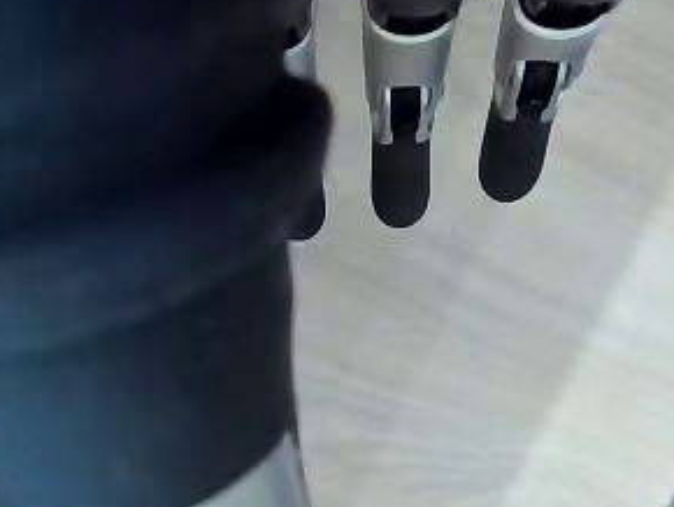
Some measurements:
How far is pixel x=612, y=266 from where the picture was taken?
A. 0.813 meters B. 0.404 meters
B
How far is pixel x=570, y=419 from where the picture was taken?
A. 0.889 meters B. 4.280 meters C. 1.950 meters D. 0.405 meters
D
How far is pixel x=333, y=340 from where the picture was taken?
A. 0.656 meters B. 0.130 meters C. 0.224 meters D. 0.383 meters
D
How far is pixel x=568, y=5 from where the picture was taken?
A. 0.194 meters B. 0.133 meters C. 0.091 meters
B
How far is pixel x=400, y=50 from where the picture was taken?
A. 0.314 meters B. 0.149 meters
B
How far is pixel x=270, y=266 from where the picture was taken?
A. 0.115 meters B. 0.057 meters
B
